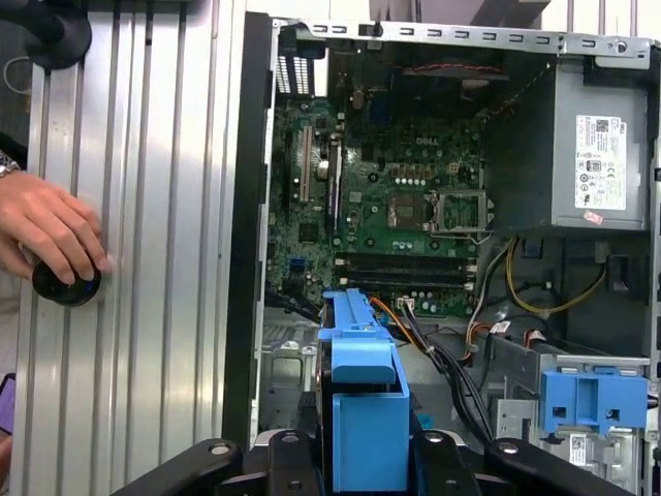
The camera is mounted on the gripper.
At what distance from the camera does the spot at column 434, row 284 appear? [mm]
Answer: Maybe 459 millimeters.
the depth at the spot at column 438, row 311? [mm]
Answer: Close to 470 millimeters.
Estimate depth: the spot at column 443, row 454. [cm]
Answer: About 10.5 centimeters from the camera.
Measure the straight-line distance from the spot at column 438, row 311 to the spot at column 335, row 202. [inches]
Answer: Roughly 6.9 inches.
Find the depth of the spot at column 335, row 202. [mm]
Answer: It's 428 millimeters away.
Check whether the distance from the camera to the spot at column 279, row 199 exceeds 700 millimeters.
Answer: no
